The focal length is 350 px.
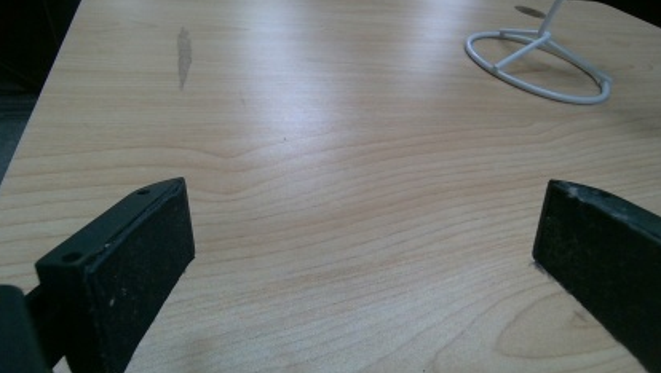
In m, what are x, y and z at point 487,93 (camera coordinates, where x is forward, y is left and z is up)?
(0.281, -0.127, 0.076)

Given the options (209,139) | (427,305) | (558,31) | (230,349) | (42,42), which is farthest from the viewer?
(42,42)

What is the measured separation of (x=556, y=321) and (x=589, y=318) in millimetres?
16

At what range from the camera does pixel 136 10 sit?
275 millimetres

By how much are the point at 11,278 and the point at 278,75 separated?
18.1 centimetres

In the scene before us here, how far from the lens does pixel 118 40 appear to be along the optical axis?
0.783ft

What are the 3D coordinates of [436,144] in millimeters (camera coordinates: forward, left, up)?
(217, -66, 26)

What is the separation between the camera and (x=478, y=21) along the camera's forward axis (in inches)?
16.25

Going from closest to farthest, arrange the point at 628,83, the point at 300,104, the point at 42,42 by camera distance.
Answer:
the point at 300,104 < the point at 628,83 < the point at 42,42

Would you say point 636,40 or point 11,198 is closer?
point 11,198

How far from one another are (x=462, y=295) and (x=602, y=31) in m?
0.545

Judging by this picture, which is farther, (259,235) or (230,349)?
(259,235)

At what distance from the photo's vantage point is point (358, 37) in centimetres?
31.5

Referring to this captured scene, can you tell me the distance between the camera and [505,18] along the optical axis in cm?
44.6

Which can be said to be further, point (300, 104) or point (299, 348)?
point (300, 104)

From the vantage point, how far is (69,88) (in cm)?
19.3

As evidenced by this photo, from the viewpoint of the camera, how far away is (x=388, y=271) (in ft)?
0.477

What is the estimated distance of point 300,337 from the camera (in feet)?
0.395

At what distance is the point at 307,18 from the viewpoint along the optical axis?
0.327m

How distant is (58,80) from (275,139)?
131mm

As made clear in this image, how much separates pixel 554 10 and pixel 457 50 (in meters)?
0.094

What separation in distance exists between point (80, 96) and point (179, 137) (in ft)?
0.214

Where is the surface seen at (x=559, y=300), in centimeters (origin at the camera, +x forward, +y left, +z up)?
(14.9, -9.9, -4.9)
